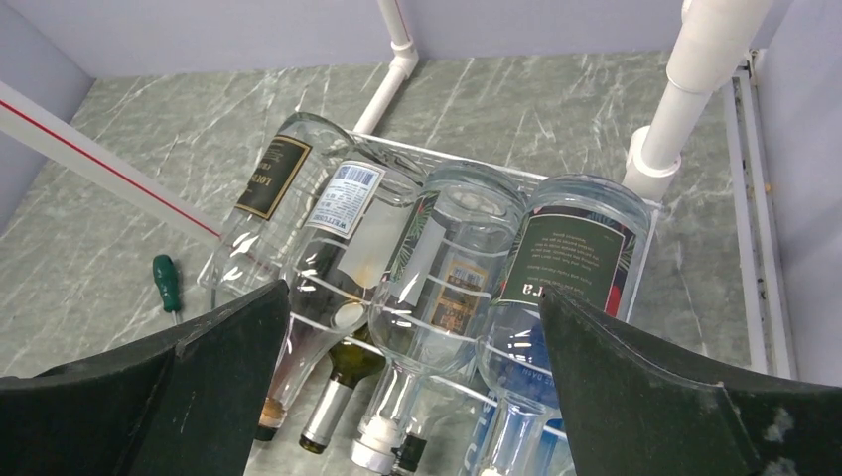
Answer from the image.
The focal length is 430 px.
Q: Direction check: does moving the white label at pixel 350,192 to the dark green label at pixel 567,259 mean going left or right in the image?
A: right
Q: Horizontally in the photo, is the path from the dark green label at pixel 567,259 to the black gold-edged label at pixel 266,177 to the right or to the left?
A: left
